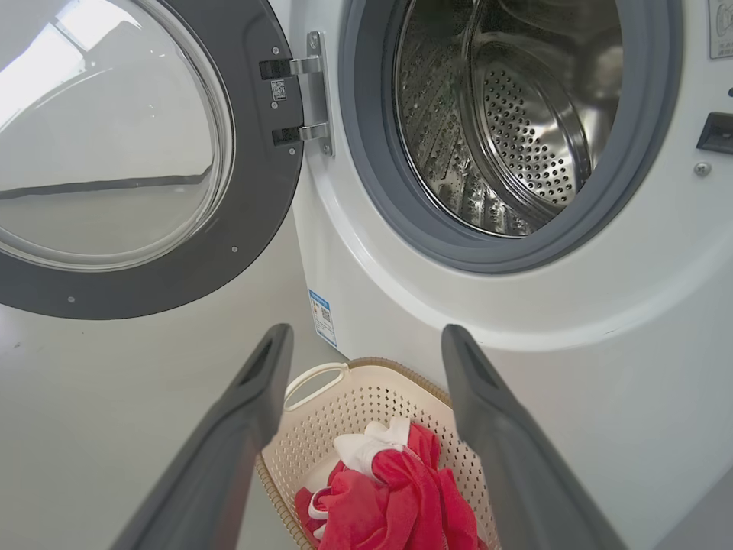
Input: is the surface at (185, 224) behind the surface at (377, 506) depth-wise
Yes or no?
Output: Yes
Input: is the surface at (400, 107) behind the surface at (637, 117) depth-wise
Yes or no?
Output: Yes
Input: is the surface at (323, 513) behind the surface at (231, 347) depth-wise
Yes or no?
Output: No
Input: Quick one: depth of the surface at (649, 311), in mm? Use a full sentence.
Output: The camera's distance to the surface at (649, 311) comes out to 287 mm.
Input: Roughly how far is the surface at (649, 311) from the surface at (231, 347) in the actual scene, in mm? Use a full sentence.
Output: The segment joining the surface at (649, 311) and the surface at (231, 347) has a length of 773 mm.
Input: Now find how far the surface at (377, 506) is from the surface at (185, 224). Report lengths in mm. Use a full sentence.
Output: The segment joining the surface at (185, 224) and the surface at (377, 506) has a length of 412 mm.
